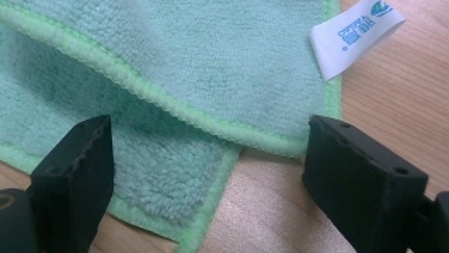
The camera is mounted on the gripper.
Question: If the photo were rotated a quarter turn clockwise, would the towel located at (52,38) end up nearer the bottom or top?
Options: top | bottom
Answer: top

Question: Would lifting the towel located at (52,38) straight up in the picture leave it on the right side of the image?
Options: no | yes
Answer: no

